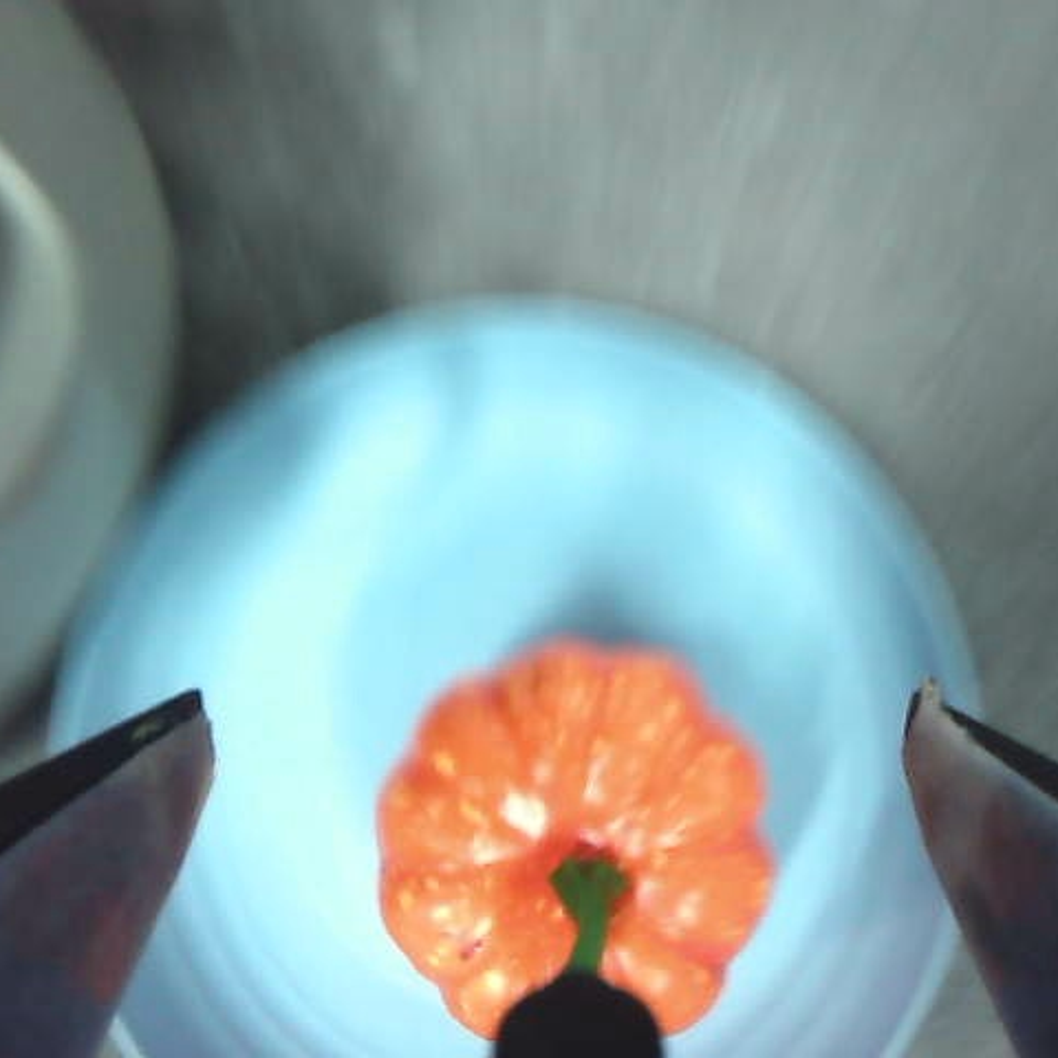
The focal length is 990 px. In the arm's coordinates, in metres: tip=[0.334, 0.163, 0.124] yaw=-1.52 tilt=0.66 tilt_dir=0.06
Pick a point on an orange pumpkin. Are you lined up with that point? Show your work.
Orange pumpkin: at (571, 862)
Where the gripper would land if lowered straight down: (560, 747)
Error right in the picture ≈ 0.003 m
Error up in the picture ≈ -0.020 m
Picture right, in the arm's axes = (cos(yaw), sin(yaw)) = (cos(-1.52), sin(-1.52)) = (0.051, -0.999)
Picture up, in the arm's axes = (-sin(yaw), cos(yaw)) = (0.999, 0.051)
Move = error right · picture right + error up · picture up = 0.003 · (0.051, -0.999) + (-0.020) · (0.999, 0.051) = (-0.020, -0.004) m
Goal = tip + move = (0.334, 0.163) + (-0.020, -0.004) = (0.314, 0.159) m
Length of the move = √((-0.020)² + (-0.004)²) = 0.02040 m
Lined up (within 0.02 m)? 0.02040 ≥ 0.02, so no
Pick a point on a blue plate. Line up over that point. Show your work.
Blue plate: at (503, 508)
Where the gripper would land if lowered straight down: (560, 747)
Error right in the picture ≈ -0.015 m
Error up in the picture ≈ 0.064 m
Picture right, in the arm's axes = (cos(yaw), sin(yaw)) = (cos(-1.52), sin(-1.52)) = (0.051, -0.999)
Picture up, in the arm's axes = (-sin(yaw), cos(yaw)) = (0.999, 0.051)
Move = error right · picture right + error up · picture up = -0.015 · (0.051, -0.999) + 0.064 · (0.999, 0.051) = (0.063, 0.018) m
Goal = tip + move = (0.334, 0.163) + (0.063, 0.018) = (0.397, 0.181) m
Length of the move = √(0.063² + 0.018²) = 0.066 m
Lined up before the move (within 0.02 m)? 0.066 ≥ 0.02, so no
